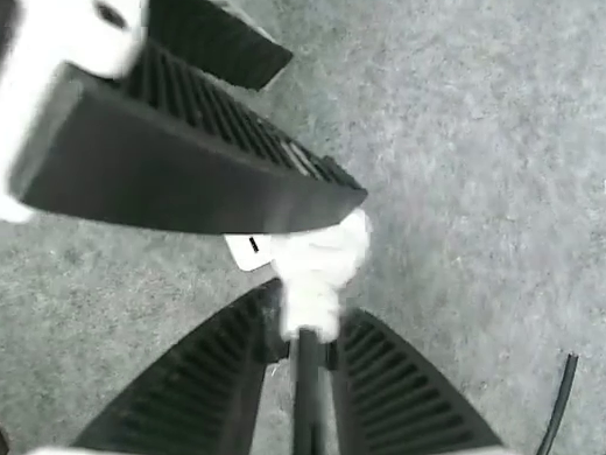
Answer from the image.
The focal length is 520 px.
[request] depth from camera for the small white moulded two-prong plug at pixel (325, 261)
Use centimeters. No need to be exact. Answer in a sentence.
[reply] The distance between the lens and the small white moulded two-prong plug at pixel (325, 261) is 11 cm.
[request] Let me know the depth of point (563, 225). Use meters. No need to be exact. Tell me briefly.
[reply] The camera is separated from point (563, 225) by 0.27 m.
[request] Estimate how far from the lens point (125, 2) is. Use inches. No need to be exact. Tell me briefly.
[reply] Looking through the camera, point (125, 2) is about 3 in away.
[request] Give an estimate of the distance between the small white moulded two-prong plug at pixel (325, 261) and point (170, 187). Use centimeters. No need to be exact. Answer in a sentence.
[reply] The segment joining the small white moulded two-prong plug at pixel (325, 261) and point (170, 187) has a length of 5 cm.
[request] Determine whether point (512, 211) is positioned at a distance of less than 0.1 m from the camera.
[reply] no
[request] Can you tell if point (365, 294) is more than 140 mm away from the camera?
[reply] yes
